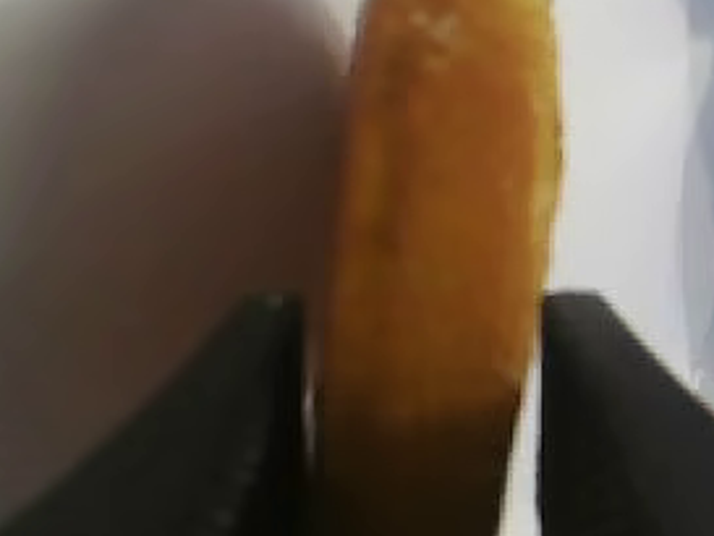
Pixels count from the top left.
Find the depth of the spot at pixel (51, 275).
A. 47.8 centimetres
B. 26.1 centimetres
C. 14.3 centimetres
C
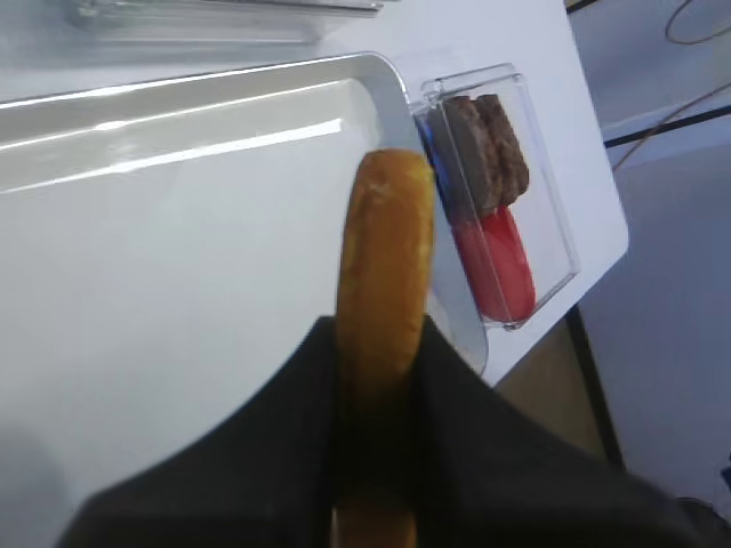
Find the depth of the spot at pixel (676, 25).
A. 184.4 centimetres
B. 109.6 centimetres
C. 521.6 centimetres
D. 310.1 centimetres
B
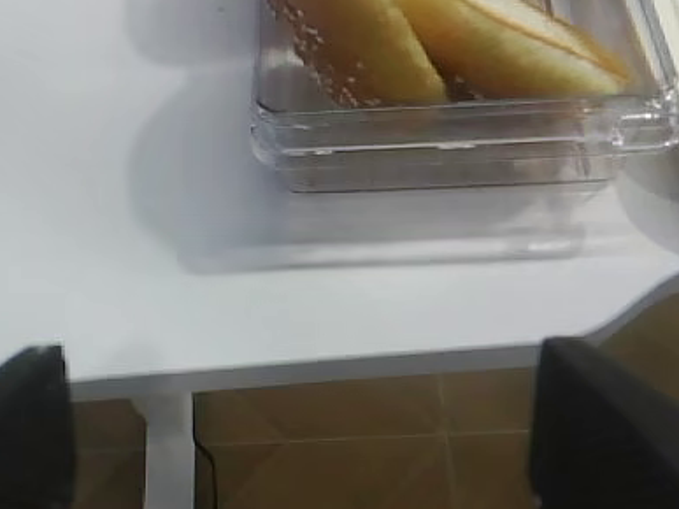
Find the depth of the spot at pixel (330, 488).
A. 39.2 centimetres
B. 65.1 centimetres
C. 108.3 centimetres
C
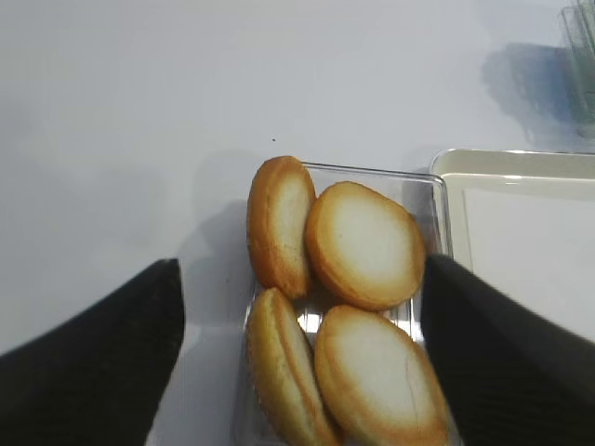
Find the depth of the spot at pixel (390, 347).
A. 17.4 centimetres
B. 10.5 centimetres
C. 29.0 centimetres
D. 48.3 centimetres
C
